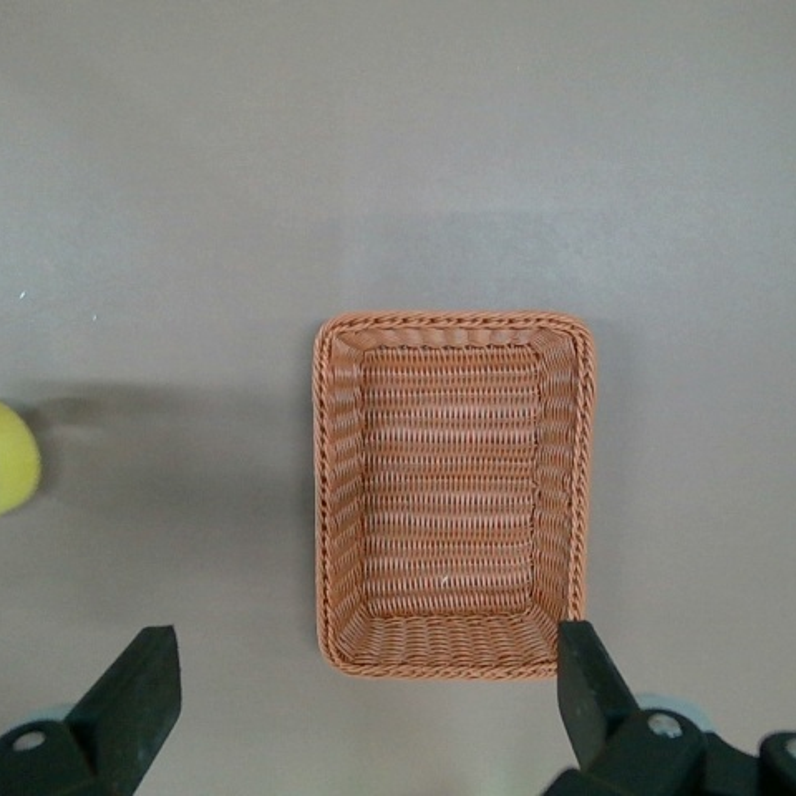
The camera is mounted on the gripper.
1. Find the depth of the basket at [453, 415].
613 millimeters
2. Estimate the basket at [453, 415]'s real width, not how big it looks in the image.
240 millimeters
